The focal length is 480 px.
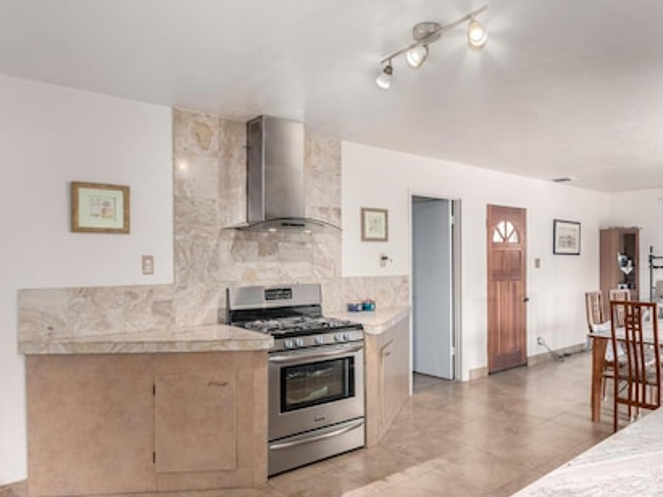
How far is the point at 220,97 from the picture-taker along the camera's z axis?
3211 mm

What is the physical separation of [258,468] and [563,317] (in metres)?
4.92

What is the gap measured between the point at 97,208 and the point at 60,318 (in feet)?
2.22

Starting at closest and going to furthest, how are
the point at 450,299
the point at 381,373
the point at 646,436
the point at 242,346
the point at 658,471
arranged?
the point at 658,471 → the point at 646,436 → the point at 242,346 → the point at 381,373 → the point at 450,299

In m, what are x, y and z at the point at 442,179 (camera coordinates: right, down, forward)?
(1.16, -0.71, 4.92)

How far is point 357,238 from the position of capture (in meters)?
4.30

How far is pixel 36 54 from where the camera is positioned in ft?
8.78

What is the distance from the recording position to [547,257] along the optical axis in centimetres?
604

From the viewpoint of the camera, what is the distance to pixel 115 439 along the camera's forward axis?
2.92 metres

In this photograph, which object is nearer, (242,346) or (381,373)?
(242,346)

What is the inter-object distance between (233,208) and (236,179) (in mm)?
215

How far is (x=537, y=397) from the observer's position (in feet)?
14.1

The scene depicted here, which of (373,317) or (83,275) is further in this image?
(373,317)

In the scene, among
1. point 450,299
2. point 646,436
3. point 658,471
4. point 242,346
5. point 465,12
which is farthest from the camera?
point 450,299

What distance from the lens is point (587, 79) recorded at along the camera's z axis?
2604mm

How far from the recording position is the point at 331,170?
4.18 meters

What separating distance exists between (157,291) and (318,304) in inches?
47.4

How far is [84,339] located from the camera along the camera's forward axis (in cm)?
296

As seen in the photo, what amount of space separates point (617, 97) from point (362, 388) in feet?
8.35

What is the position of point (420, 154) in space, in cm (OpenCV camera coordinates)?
(88, -92, 466)

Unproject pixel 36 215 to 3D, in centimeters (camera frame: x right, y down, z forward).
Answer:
(-165, -18, 303)

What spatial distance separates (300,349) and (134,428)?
1.02 m

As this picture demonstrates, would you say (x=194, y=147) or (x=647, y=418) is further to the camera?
(x=194, y=147)
